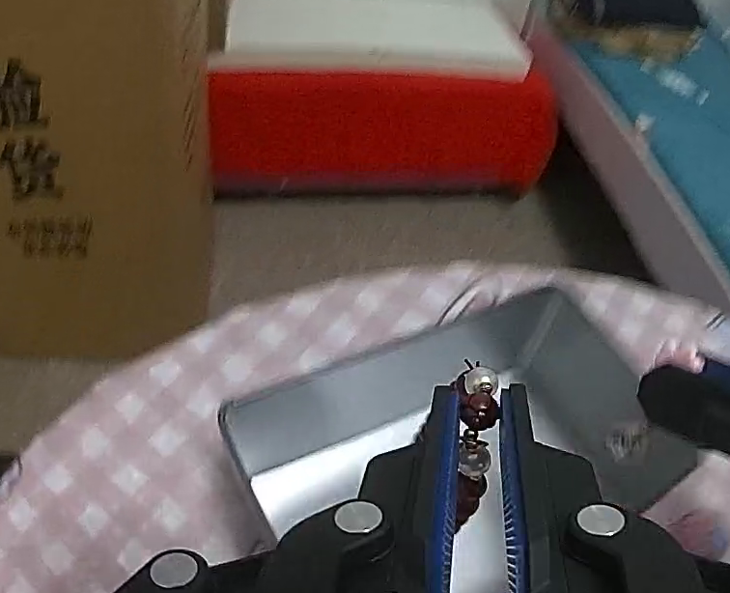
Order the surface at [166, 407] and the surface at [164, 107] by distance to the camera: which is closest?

the surface at [166, 407]

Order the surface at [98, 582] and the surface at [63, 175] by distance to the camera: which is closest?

the surface at [98, 582]

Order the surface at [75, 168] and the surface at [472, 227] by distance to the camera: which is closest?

the surface at [75, 168]

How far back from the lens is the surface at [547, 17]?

1295mm

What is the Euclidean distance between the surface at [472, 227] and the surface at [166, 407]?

1197mm

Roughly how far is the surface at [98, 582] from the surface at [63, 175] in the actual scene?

693mm

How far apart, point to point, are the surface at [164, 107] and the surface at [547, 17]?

1008mm

